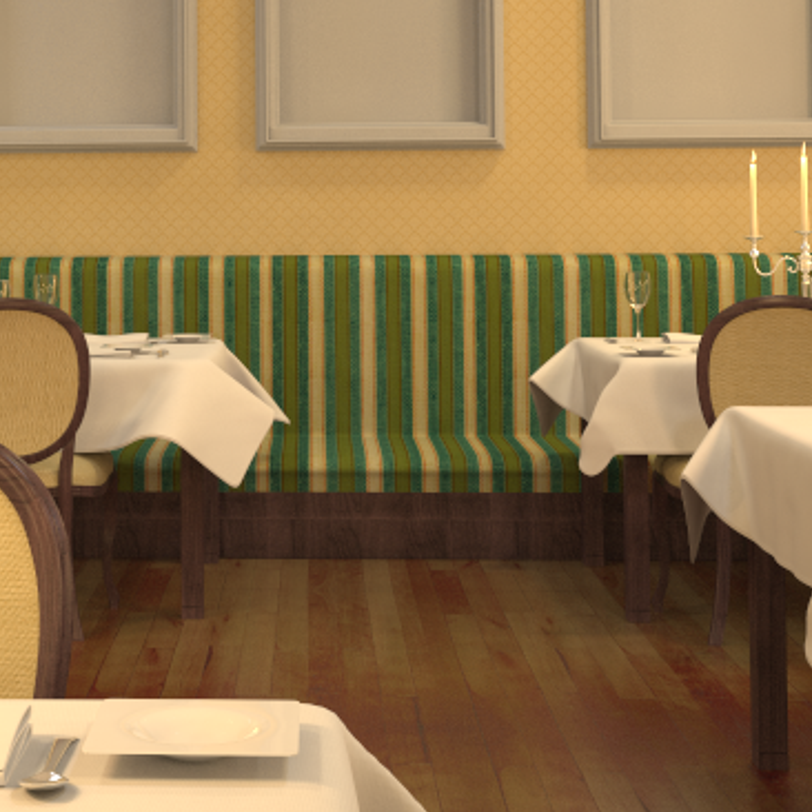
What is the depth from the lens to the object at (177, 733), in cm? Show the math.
Edges: (88, 729), (299, 730)
Physical size parallel to the image plane ≈ 16.3 cm
Size in the image = √((299 − 88)² + (730 − 729)²) = 211 px
Focal length ≈ 1970 px
Depth = focal length × physical size / size in the image = 1970 × 16.3 / 211 = 152.2 cm
